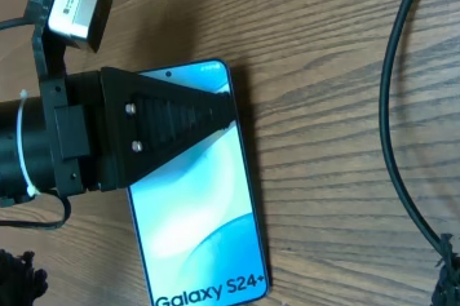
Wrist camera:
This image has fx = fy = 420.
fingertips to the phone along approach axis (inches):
6.1
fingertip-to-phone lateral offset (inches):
1.1 left
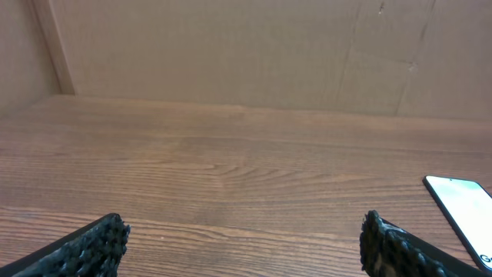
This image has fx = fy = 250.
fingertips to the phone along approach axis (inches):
7.8
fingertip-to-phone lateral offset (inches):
11.7 right
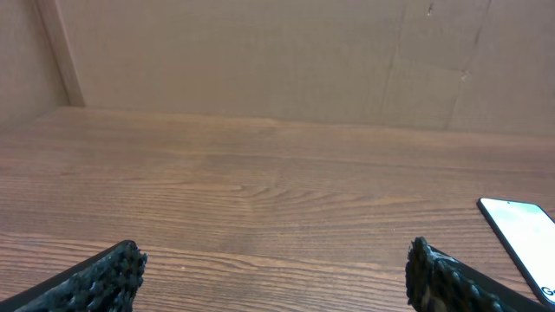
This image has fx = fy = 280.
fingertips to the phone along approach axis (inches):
7.8
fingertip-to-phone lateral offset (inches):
11.7 right
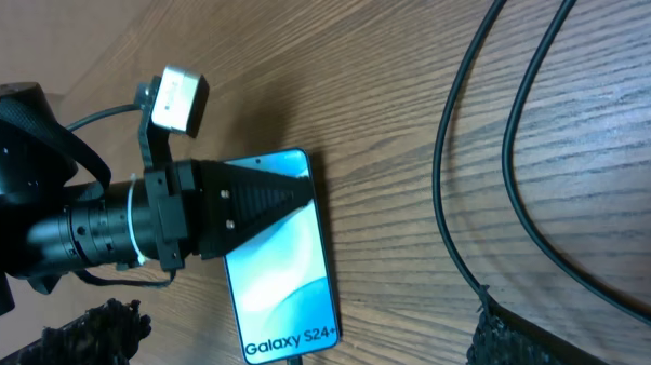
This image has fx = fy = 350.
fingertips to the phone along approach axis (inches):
5.9
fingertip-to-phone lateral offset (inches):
1.0 left
